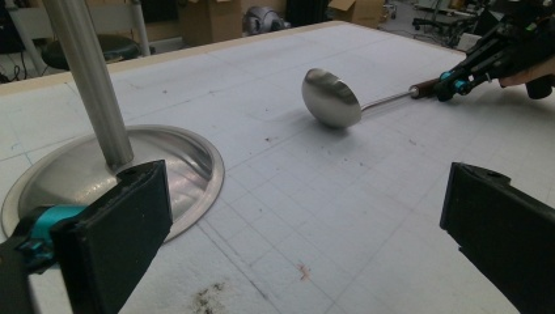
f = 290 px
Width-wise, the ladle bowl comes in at 2.6 inches.
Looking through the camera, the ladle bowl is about 10.5 inches away.
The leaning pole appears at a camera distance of 6.8 inches.
